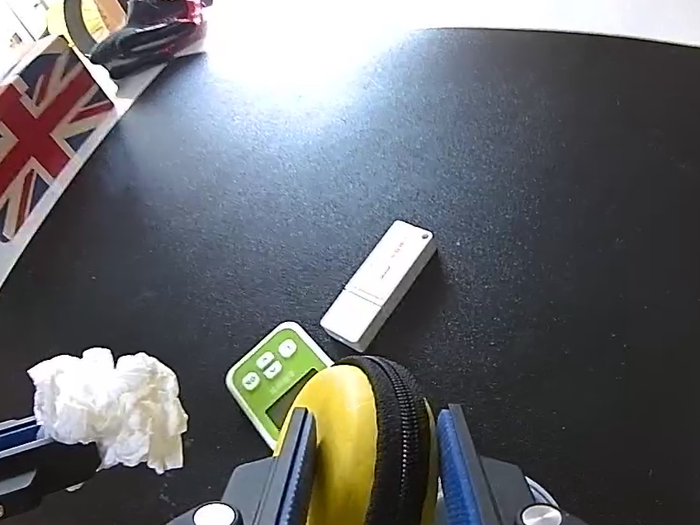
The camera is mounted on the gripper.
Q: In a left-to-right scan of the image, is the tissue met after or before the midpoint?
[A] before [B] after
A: A
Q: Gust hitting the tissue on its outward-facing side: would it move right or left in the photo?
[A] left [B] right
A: B
